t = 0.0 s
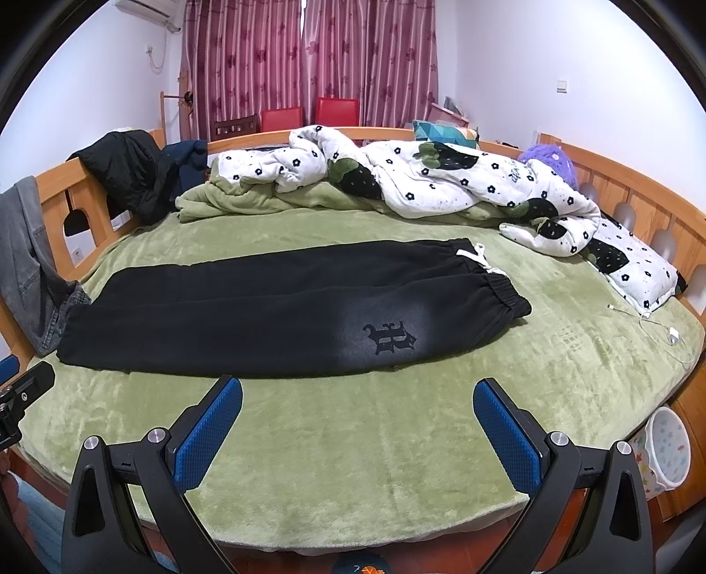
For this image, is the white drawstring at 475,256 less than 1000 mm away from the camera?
yes
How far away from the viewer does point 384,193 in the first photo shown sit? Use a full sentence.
From where the picture was taken, point 384,193 in the first photo shown is about 780 mm away.
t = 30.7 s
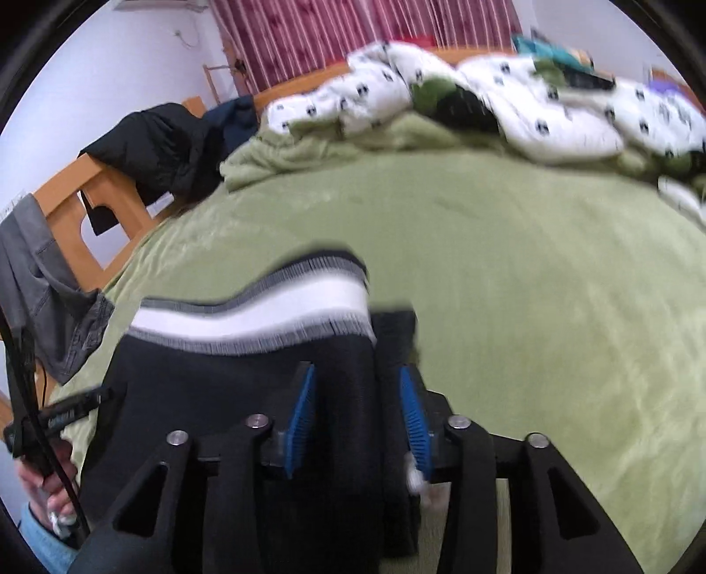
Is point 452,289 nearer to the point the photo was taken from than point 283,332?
no
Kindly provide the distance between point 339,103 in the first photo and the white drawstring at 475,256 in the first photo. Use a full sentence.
Point 339,103 in the first photo and the white drawstring at 475,256 in the first photo are 2069 mm apart.
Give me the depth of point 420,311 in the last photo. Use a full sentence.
The depth of point 420,311 in the last photo is 227 mm.
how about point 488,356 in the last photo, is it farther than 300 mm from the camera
no
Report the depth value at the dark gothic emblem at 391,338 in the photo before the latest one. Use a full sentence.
The camera is separated from the dark gothic emblem at 391,338 in the photo before the latest one by 379 mm.
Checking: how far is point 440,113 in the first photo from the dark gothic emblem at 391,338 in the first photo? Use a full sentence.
The actual distance between point 440,113 in the first photo and the dark gothic emblem at 391,338 in the first photo is close to 2259 mm.
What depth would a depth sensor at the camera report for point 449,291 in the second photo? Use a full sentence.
The image puts point 449,291 in the second photo at a depth of 234 mm.
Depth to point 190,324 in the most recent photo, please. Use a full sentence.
The depth of point 190,324 in the most recent photo is 210 mm.
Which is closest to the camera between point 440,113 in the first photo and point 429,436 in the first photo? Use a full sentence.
Of point 440,113 in the first photo and point 429,436 in the first photo, the lower depth value goes to point 429,436 in the first photo.
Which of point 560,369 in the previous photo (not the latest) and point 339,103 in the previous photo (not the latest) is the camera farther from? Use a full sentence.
Of the pair point 560,369 in the previous photo (not the latest) and point 339,103 in the previous photo (not the latest), the one farther out is point 339,103 in the previous photo (not the latest).
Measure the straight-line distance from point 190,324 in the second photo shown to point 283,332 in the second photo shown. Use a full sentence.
The direct distance between point 190,324 in the second photo shown and point 283,332 in the second photo shown works out to 112 mm.
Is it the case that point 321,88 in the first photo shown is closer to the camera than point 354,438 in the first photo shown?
no
